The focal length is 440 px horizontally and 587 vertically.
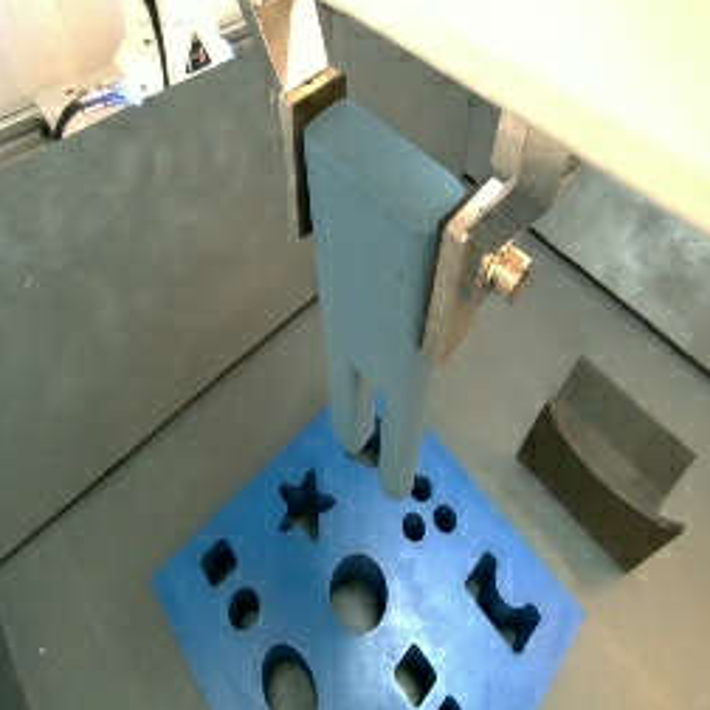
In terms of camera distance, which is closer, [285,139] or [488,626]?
[285,139]

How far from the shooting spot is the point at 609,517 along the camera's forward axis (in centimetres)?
37.9

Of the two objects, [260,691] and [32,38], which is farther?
[32,38]

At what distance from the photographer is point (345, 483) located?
36.1 centimetres

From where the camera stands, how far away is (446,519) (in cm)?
36.6

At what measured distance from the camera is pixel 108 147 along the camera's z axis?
38.2 centimetres

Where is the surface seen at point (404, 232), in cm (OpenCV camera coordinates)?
(1.4, -2.5, 12.2)

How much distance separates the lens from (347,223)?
0.463 feet

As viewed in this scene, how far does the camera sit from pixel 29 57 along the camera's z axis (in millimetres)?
718

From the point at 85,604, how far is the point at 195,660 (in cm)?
12.4

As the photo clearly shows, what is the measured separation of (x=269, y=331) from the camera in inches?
19.02

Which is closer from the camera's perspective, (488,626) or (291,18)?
(291,18)

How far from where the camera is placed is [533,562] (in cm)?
33.9

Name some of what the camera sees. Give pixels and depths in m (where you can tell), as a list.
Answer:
- grey floor (164,477): 0.404 m
- long grey-blue bar (376,308): 0.153 m
- blue board (249,612)

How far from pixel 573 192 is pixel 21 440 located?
61.2cm

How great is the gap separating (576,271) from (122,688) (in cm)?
58.8

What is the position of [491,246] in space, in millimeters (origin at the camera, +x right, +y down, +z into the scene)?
(34, -21, 112)

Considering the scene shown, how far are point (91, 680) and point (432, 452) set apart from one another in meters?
0.296
